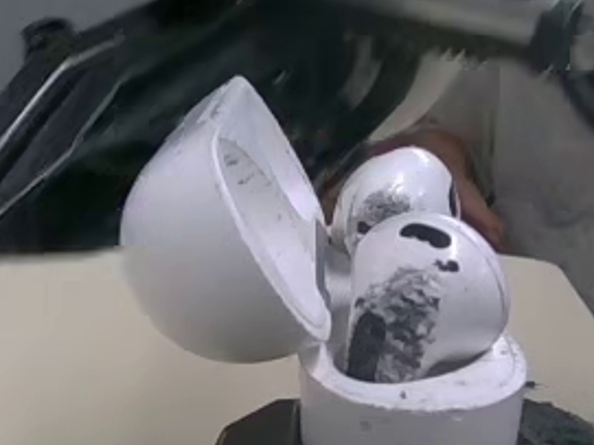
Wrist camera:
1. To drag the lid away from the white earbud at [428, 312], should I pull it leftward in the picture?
Yes.
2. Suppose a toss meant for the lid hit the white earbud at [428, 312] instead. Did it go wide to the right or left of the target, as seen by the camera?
Right.
